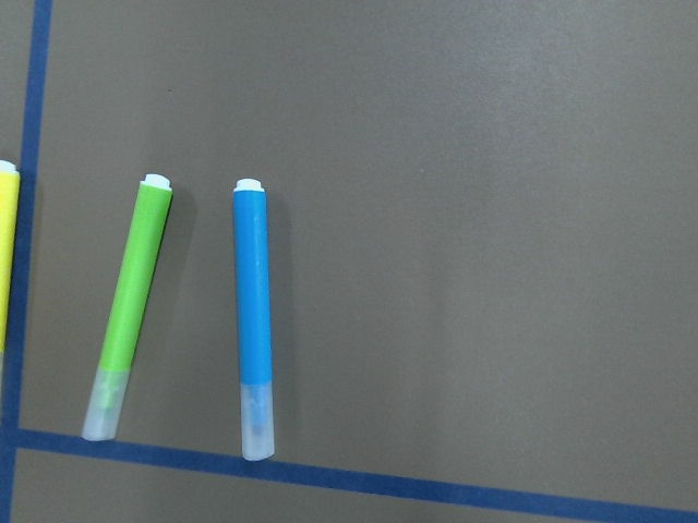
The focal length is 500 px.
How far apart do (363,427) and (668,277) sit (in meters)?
0.16

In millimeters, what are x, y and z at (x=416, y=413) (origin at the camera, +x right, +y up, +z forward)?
(33, -75, 246)

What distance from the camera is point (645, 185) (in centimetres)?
23.7

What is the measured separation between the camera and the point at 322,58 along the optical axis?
9.90 inches

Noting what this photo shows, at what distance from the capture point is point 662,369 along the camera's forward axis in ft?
0.77

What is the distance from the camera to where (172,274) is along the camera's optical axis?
25.8 centimetres

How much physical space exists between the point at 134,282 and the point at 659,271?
25.0cm

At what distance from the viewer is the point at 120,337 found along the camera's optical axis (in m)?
0.25

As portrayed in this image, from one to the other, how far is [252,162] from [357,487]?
170mm

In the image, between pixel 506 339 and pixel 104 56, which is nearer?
pixel 506 339

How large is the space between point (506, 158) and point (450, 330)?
0.09 metres

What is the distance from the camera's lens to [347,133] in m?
0.25

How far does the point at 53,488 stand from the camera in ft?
0.86

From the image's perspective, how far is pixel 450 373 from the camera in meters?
0.24

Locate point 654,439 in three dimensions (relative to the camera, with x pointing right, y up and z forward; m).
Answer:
(0.143, -0.084, 0.235)

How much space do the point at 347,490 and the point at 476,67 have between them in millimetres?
217

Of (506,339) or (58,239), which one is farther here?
(58,239)

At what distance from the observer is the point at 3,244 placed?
0.26 m

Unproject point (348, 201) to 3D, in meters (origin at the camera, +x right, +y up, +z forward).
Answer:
(0.000, 0.029, 0.249)

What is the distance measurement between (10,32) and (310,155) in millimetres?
177

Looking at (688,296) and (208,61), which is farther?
(208,61)
